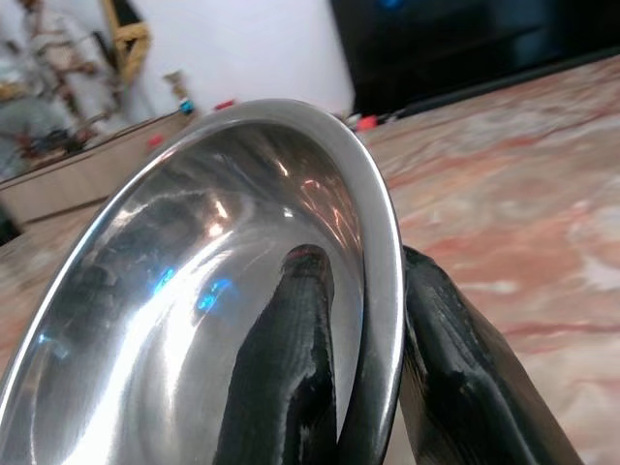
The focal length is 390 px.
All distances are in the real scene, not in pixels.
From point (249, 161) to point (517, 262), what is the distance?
0.259 meters

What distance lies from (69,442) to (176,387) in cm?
4.3

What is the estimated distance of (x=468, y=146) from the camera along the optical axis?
592mm

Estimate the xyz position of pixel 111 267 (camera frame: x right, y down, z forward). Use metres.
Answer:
(-0.089, 0.017, 0.175)

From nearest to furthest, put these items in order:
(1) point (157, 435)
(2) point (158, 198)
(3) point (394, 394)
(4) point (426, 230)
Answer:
(3) point (394, 394) < (1) point (157, 435) < (2) point (158, 198) < (4) point (426, 230)

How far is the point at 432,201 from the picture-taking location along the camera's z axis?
0.464 metres

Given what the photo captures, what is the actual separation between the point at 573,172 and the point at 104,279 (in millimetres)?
453

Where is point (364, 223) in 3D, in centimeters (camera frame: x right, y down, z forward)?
(1.2, -0.1, 8.3)

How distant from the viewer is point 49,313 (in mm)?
164

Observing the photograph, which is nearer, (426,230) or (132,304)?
(132,304)

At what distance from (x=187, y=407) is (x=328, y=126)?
120mm

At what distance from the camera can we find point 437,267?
0.081 m

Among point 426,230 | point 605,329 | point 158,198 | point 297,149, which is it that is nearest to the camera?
point 297,149

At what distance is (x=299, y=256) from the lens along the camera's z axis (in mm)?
92

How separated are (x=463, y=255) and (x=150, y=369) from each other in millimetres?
275

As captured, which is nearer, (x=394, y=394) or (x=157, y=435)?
(x=394, y=394)

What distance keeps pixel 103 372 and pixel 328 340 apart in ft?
0.472

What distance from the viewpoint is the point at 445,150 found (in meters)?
0.613

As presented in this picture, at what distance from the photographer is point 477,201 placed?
42.9cm

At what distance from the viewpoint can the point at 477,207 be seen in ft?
1.363

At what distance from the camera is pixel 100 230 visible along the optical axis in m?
0.172

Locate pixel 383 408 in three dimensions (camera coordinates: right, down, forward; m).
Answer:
(0.012, 0.028, 0.062)

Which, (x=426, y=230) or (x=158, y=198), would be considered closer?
(x=158, y=198)
